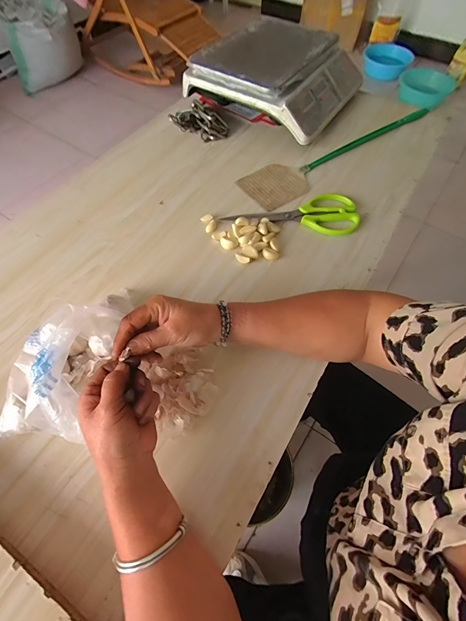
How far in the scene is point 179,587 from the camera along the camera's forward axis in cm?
26.1

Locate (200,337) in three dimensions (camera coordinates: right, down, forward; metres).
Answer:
(-0.038, 0.031, 0.360)

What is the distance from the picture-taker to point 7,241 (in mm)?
535

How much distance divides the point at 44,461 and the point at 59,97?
244.0cm

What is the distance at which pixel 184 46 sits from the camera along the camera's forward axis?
1944 mm

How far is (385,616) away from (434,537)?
0.228 feet

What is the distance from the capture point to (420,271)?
162.5 centimetres

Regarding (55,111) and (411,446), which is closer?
(411,446)

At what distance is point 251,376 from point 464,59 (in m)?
2.765

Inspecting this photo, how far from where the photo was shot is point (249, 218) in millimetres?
547

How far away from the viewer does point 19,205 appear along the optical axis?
1567 millimetres

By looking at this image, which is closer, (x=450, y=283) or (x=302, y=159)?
(x=302, y=159)

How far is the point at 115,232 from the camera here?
21.52 inches

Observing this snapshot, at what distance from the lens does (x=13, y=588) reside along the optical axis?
28.1cm

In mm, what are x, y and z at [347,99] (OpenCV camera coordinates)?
(271, -501, 729)

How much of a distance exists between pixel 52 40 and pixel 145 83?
1.879 ft

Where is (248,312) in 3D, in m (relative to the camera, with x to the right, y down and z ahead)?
(0.019, 0.002, 0.384)

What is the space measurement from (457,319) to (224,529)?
322 millimetres

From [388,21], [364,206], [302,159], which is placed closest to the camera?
[364,206]

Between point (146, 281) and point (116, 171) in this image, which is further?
point (116, 171)

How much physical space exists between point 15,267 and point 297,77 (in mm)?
663

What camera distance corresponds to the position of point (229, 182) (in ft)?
2.038

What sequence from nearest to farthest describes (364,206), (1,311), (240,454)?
(240,454) → (1,311) → (364,206)
